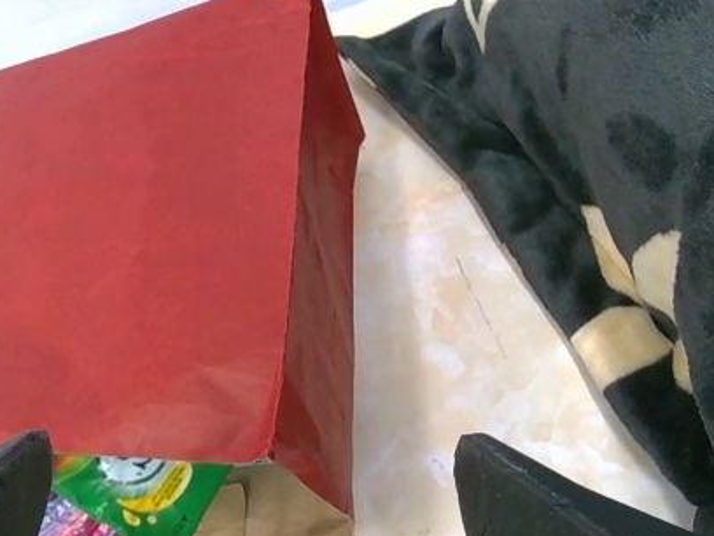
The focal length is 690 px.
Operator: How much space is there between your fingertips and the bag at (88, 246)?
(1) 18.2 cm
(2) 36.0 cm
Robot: 1
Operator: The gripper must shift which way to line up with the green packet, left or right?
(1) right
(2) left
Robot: 2
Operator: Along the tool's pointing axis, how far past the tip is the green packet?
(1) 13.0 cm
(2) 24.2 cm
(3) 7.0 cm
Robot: 3
